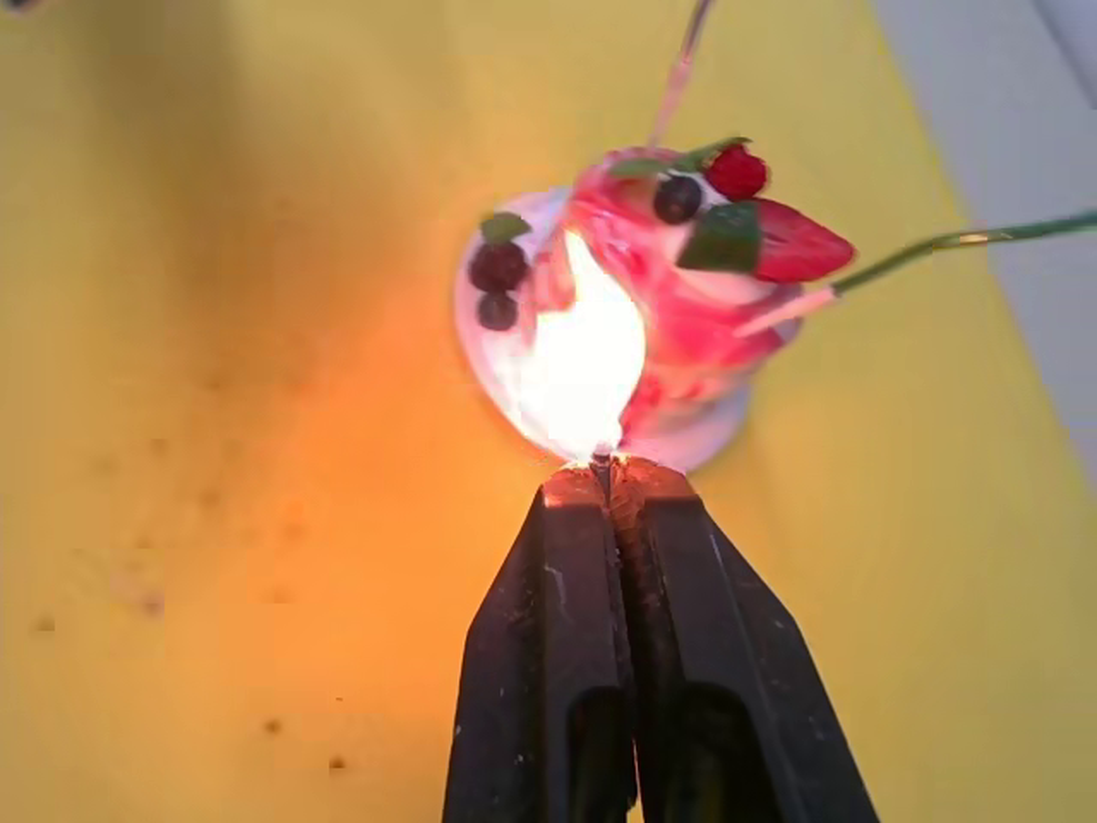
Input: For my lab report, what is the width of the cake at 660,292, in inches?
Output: About 4.5 in.
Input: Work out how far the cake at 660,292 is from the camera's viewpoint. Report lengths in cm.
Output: Close to 20.0 cm.
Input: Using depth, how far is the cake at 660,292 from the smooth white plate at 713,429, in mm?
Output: About 68 mm, straight-line.
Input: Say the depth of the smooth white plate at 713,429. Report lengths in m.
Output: Around 0.246 m.
